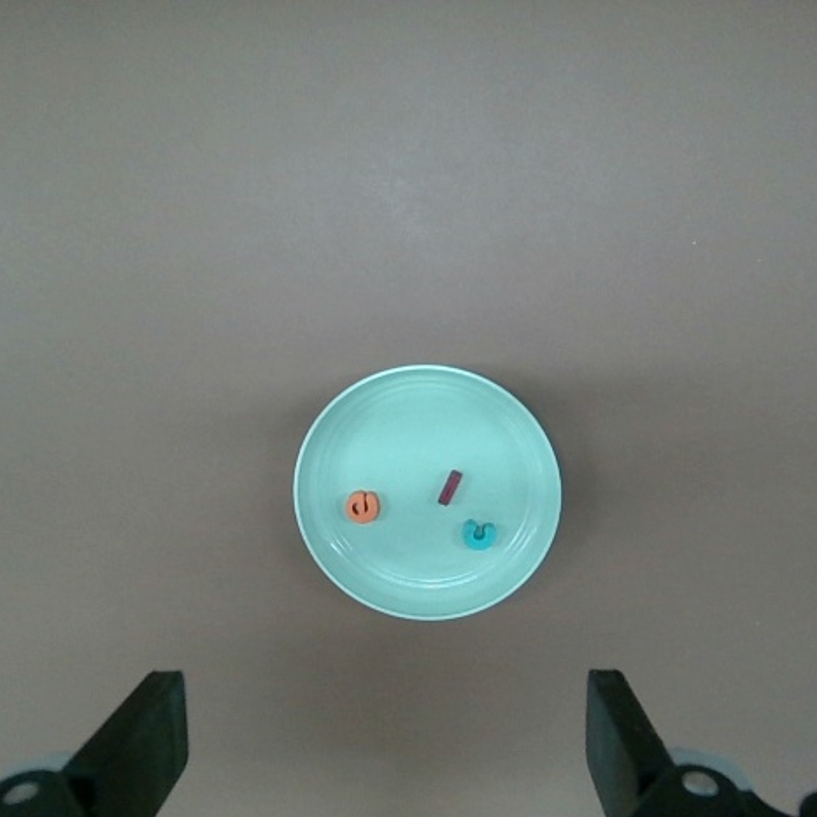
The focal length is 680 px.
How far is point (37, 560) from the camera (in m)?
0.549
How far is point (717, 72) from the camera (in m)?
0.456
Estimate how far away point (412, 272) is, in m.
0.491
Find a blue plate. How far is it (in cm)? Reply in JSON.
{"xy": [412, 425], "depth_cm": 51.1}
